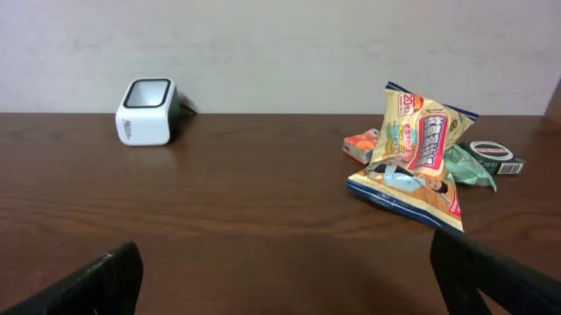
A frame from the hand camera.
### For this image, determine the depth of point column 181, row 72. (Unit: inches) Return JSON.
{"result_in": 22.4}

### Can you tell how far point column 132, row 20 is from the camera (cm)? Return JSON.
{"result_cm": 51.8}

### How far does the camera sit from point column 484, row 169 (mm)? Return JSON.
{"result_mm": 386}

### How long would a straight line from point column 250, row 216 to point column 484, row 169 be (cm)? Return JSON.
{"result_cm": 32.4}

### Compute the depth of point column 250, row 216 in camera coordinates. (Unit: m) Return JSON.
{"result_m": 0.348}

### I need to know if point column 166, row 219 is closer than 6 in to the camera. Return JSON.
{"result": false}

